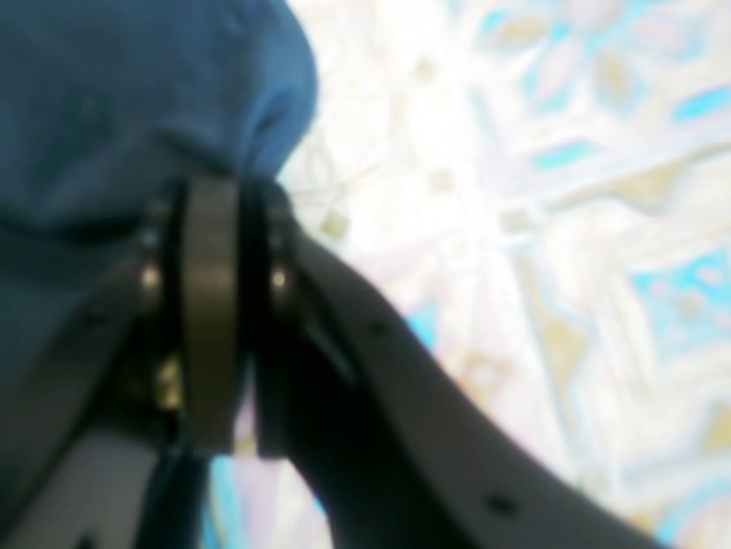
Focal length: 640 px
| point (82,347) or point (581,131) farther away | point (581,131) |
| range offset point (460,74) behind point (494,446) (millimeters) | 124 |
| nearest to cam (point (610,42)|point (389,395)) | point (389,395) |
| point (635,11) range from camera (millimeters) | 200 |
| d(point (460,74), point (82,347)) (millimeters) | 148 |
| point (610,42) distance from point (581,131) (millimeters) | 27 |
